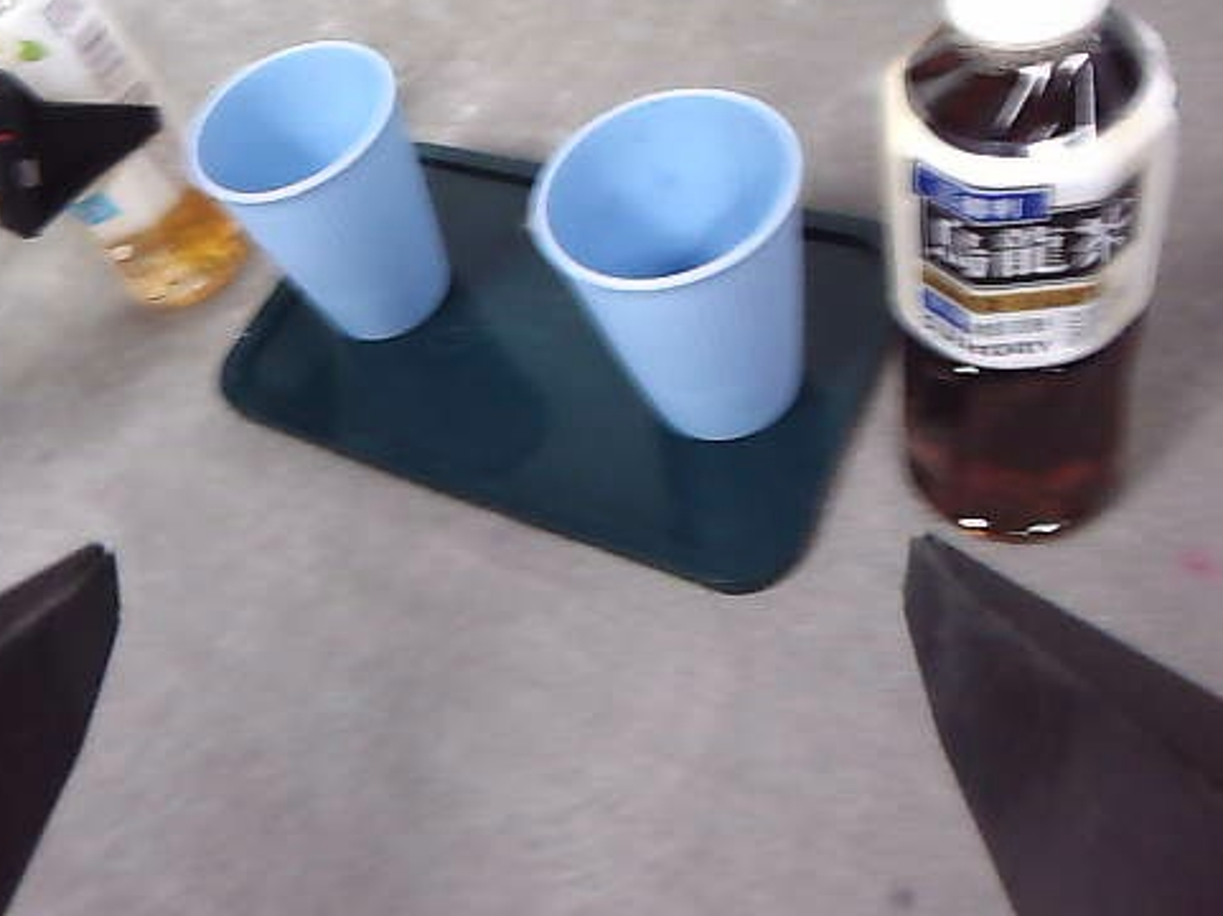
Would choosing the bottle at pixel (1031,115) be an error if the request was for whichever of the bottle at pixel (1031,115) and the cup is further right in the image? no
If a vertical crop line were drawn between the cup and the bottle at pixel (1031,115), which side, right or left, should you keep to retain the cup? left
If they were matching objects, which would take up fewer pixels in this wrist-camera shot, the bottle at pixel (1031,115) or the cup? the cup
Would the bottle at pixel (1031,115) lead if the cup and the bottle at pixel (1031,115) got reeled in toward the camera together? yes
